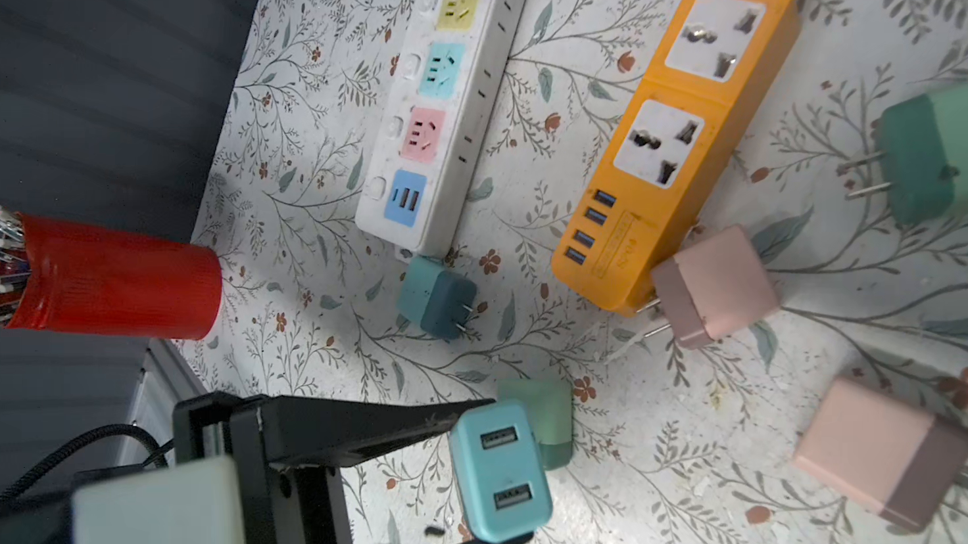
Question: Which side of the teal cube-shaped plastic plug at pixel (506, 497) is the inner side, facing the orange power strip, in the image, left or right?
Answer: Right

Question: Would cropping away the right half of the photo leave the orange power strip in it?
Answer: No

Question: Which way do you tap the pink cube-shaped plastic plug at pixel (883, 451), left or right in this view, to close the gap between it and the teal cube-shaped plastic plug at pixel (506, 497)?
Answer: Left

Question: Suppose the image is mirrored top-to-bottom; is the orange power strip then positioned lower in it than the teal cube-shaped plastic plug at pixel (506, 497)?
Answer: Yes

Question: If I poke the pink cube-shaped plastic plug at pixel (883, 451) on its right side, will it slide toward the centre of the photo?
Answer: Yes

